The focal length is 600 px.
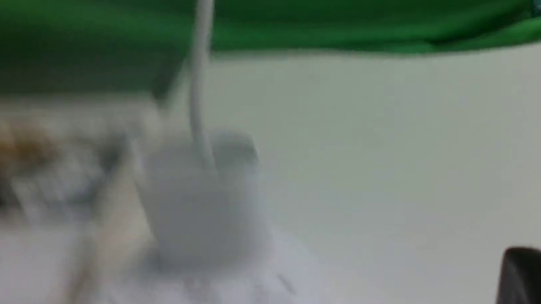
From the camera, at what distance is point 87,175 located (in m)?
0.433

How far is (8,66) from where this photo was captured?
0.717m

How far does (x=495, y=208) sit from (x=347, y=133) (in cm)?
15.2

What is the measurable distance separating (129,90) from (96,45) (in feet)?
0.270

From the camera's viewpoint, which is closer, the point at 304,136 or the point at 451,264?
the point at 451,264

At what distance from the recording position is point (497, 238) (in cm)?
37.7

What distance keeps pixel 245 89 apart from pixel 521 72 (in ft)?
0.891

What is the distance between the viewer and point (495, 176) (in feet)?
1.418

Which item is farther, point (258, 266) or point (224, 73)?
point (224, 73)

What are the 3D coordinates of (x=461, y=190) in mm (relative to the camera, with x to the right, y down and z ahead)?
(137, 28, 424)

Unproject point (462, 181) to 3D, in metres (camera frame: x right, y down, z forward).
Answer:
(0.140, 0.021, 0.433)

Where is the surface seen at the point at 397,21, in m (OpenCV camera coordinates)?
(0.137, -0.142, 0.644)

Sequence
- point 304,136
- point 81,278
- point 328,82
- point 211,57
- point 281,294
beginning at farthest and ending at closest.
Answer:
point 211,57 > point 328,82 > point 304,136 > point 81,278 > point 281,294

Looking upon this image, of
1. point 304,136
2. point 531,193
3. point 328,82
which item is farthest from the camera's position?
point 328,82

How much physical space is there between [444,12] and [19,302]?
49.1 cm

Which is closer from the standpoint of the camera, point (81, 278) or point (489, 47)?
point (81, 278)

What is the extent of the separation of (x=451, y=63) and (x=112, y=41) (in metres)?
0.367

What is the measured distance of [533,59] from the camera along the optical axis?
1.932ft

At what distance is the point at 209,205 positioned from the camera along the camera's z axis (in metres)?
0.328

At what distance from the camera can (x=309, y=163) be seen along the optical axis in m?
0.482

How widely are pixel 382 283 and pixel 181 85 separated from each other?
0.352 meters

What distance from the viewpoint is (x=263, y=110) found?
56.8cm

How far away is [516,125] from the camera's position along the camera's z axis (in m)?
0.488
